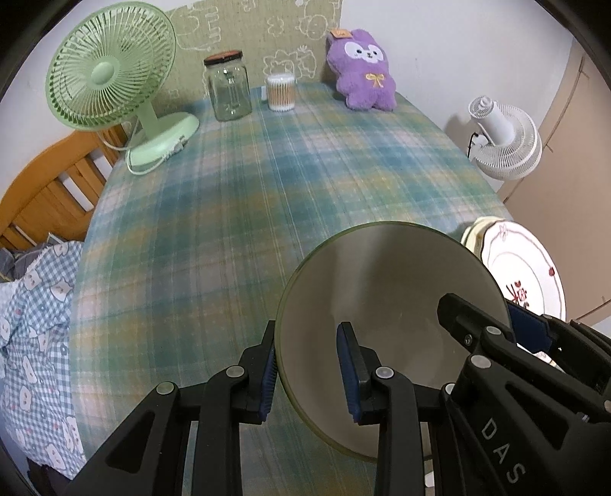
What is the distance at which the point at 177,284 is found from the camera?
0.735 ft

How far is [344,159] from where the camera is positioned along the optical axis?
1.032ft

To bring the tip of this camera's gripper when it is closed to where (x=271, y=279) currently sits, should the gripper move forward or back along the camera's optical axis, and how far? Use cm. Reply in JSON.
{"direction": "forward", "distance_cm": 9.9}

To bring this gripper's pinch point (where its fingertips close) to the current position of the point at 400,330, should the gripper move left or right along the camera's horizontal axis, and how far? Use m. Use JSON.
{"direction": "right", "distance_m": 0.062}

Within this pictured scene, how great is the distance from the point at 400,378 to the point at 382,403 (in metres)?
0.01

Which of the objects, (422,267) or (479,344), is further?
(422,267)

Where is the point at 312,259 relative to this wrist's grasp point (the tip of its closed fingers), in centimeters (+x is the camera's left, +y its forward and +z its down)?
(-0.3, -1.0, -3.8)

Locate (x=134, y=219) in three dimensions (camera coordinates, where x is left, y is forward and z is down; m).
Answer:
(0.250, 0.266, -0.067)

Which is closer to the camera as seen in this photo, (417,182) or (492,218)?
(492,218)

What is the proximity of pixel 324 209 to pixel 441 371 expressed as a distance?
210 millimetres

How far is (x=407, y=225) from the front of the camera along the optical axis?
127 millimetres

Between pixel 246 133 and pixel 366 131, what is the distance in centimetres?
21.0

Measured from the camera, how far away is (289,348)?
0.331 ft

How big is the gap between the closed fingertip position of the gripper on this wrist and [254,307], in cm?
9.9

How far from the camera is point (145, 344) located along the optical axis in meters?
0.19

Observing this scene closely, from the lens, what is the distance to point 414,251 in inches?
5.10

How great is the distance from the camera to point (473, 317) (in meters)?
0.09

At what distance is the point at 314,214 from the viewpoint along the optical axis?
26.6 centimetres

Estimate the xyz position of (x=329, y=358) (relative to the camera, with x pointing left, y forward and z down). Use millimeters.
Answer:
(-12, 127, 53)

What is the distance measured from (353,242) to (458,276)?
68 mm

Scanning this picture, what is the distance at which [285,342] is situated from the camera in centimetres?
10.0

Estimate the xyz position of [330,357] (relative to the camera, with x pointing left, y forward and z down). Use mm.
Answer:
(-13, 129, 53)

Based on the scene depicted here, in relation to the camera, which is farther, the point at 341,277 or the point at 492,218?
the point at 492,218

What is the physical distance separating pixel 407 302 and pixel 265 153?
291 mm

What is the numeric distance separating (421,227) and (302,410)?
11.5 cm

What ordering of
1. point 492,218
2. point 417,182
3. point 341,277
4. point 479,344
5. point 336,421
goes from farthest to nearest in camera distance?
point 417,182
point 492,218
point 341,277
point 336,421
point 479,344

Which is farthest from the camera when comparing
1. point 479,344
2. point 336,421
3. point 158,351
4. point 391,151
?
point 391,151
